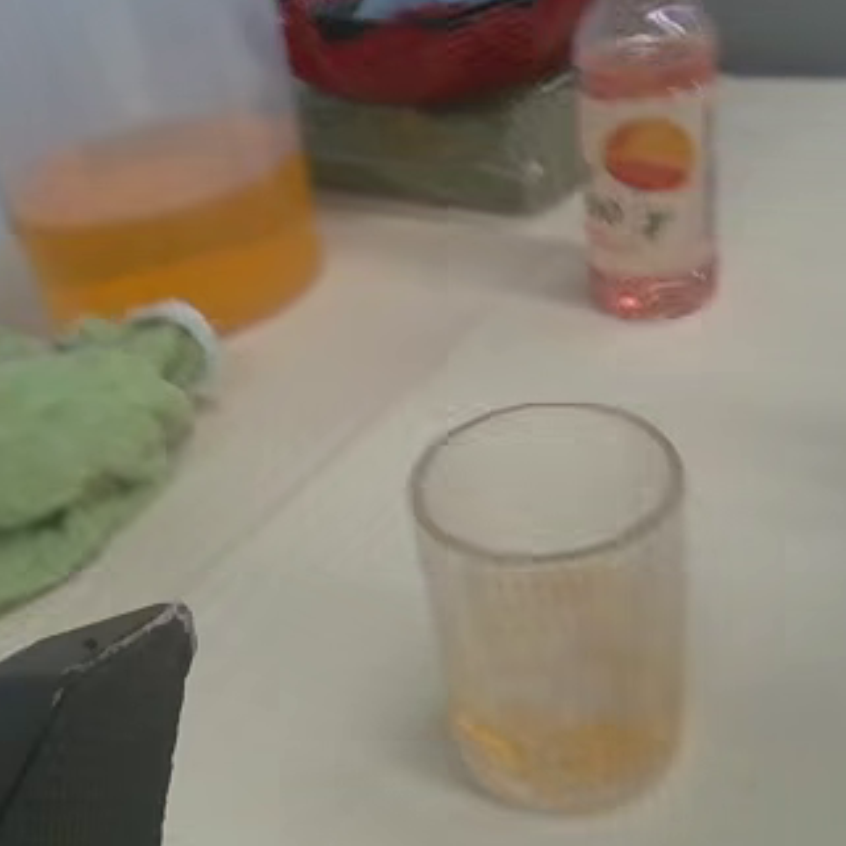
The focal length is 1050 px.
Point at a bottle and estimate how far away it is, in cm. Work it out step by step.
Pixel: (644, 40)
Opposite edges: (584, 108), (713, 107)
Apparent size = √((713 - 584)² + (108 - 107)²) = 129 px
Actual size ≈ 5.6 cm
Distance = focal length × actual size / apparent size = 1050 × 5.6 / 129 = 45.6 cm
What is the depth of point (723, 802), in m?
0.29
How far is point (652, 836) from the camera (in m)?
0.28
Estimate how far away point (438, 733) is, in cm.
32.0
